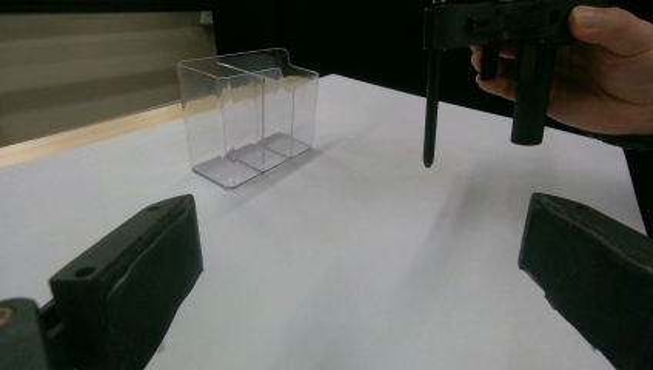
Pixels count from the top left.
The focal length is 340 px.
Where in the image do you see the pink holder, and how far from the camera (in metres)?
not in frame

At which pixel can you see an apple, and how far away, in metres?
not in this picture

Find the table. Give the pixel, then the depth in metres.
(x=345, y=255), 0.244 m

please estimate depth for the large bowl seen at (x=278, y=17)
not visible

